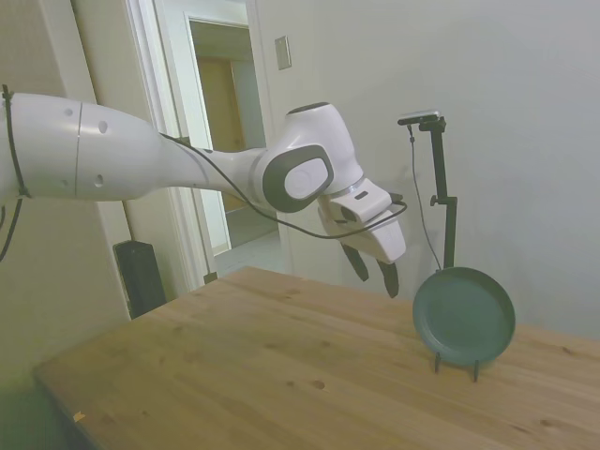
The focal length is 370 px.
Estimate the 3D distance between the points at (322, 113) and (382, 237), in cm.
19.9
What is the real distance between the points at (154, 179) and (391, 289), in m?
0.418
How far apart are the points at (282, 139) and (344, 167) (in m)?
0.103
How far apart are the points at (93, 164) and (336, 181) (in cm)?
32.1
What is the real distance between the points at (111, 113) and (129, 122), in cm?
2.0
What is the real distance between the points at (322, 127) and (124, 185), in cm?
27.3
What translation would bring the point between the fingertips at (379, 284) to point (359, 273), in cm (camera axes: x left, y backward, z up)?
3.2, -2.6, 1.8
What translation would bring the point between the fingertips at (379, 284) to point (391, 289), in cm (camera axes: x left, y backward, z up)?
-1.0, 5.1, 0.0
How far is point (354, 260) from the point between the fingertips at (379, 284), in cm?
6.3
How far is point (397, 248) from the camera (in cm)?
55.2
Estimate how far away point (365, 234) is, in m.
0.583
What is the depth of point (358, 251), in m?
0.698
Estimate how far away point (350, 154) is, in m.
0.553
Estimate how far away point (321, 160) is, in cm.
51.3
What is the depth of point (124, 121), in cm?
39.7
